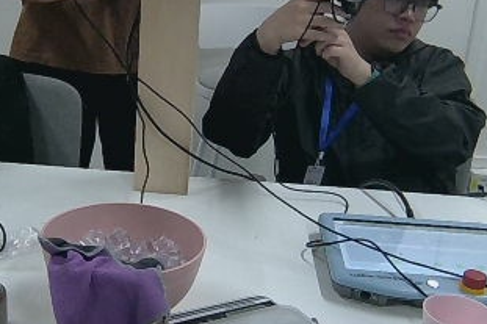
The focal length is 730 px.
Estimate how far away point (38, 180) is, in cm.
127.3
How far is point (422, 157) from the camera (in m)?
1.34
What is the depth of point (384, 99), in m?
1.32
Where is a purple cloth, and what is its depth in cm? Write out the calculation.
Location: (104, 299)
Edge pixels: (51, 291), (165, 297)
Size in the image = √((165 − 51)² + (297 − 291)²) = 114 px
Physical size ≈ 12.1 cm
Distance from the camera = focal length × physical size ÷ size in the image = 730 × 12.1 ÷ 114 = 77.5 cm
